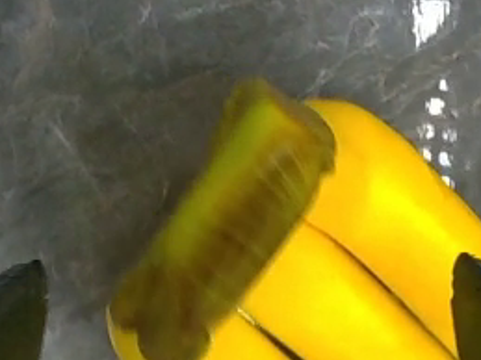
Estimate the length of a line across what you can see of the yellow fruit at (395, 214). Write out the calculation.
Actual size ≈ 3.6 cm
Edges: (356, 259), (435, 172)
Apparent size = √((435 − 356)² + (259 − 172)²) = 118 px
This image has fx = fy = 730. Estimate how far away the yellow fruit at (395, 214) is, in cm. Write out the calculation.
Distance = focal length × actual size ÷ apparent size = 730 × 3.6 ÷ 118 = 22.3 cm
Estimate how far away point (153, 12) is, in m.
0.212
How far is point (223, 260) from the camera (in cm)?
11.9
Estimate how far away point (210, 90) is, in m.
0.225
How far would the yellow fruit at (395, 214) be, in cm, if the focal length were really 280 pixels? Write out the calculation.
Distance = focal length × actual size ÷ apparent size = 280 × 3.6 ÷ 118 = 8.5 cm
